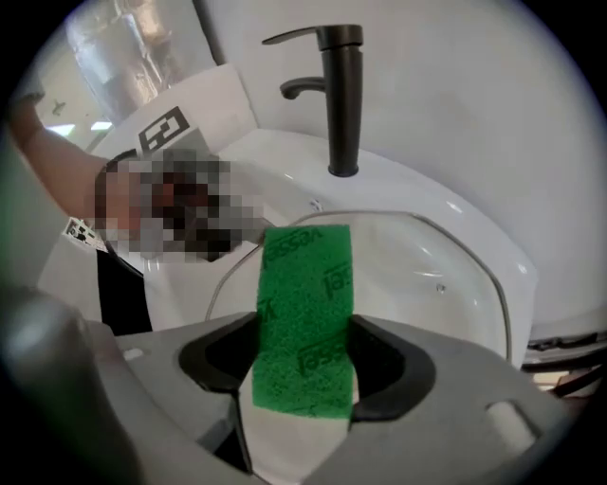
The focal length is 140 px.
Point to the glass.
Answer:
[427, 276]

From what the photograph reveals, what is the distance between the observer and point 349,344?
0.076 meters

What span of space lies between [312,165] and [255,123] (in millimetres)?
340

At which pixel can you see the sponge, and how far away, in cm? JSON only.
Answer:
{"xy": [303, 314], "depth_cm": 8.7}

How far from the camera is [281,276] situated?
0.097 meters

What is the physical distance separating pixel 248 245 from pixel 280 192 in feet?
0.418

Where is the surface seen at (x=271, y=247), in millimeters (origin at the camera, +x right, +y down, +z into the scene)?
(-24, 4, 103)

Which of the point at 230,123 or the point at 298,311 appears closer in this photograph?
the point at 298,311

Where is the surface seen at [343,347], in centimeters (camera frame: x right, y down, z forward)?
(2.5, 6.7, 7.6)

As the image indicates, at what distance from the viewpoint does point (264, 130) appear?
339mm

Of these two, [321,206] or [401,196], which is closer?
[401,196]

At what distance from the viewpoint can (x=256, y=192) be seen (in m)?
0.311

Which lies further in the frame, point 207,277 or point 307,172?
point 207,277

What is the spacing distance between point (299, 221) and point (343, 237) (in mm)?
179

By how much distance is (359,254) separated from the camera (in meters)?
0.198

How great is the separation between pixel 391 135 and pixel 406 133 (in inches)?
0.95

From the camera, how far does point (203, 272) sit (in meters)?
0.259

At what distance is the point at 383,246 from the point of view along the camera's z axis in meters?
0.162

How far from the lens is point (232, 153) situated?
306 mm
